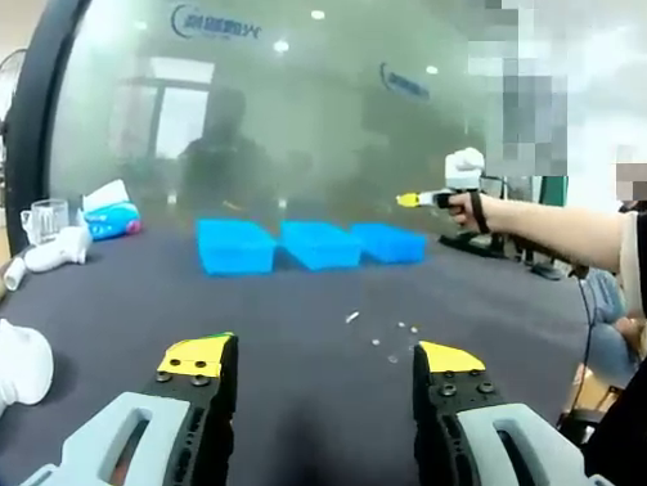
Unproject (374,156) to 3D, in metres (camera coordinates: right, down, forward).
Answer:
(0.160, -0.270, 0.812)

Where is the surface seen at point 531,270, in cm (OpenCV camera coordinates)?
(58.3, 8.7, 60.1)

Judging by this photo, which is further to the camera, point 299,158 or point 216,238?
point 299,158

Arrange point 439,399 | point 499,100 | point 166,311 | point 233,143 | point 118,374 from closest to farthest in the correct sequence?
point 439,399 < point 118,374 < point 166,311 < point 233,143 < point 499,100

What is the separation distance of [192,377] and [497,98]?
156.8 cm

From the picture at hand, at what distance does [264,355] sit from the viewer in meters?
0.236

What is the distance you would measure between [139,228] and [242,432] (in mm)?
514

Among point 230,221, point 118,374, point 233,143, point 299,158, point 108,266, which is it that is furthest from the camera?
point 299,158

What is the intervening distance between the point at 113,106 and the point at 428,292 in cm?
77.6

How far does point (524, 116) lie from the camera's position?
2.780ft

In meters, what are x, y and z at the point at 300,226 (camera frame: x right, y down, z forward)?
(-0.051, -0.036, 0.604)

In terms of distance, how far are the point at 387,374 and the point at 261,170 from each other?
0.576m

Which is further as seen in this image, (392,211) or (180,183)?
(392,211)

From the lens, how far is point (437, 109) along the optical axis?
88.5 cm

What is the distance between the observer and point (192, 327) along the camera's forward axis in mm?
256

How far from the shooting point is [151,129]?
1.646ft

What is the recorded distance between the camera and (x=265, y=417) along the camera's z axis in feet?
0.541

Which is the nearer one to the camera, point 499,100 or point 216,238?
point 216,238

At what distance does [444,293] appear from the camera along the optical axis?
427 millimetres

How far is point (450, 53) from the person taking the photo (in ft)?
2.758

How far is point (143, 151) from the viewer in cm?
50.9

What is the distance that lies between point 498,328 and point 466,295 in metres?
0.120

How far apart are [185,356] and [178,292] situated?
27.6 cm
